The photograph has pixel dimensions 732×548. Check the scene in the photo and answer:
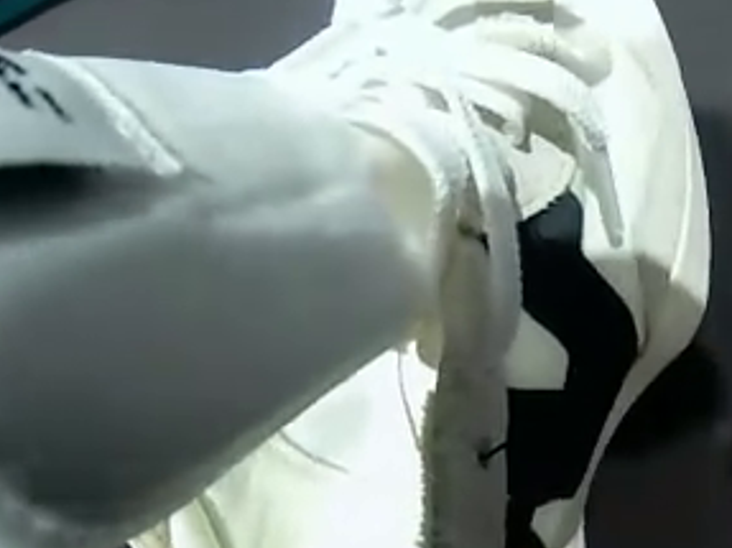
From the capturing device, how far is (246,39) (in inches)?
10.95

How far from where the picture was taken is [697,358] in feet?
0.561

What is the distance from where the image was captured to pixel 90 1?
1.196ft

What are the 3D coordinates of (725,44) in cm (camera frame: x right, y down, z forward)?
(14.3, -10.5, 17.8)

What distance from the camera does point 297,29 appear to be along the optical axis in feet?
0.867

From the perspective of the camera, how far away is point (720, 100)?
0.581 feet

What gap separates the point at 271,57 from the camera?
0.267 metres

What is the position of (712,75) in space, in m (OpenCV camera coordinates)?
(0.135, -0.089, 0.179)

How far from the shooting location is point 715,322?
6.68 inches

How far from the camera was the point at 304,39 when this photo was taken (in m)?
0.260

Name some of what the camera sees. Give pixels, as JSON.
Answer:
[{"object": "lifted white tongue", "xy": [98, 268]}]
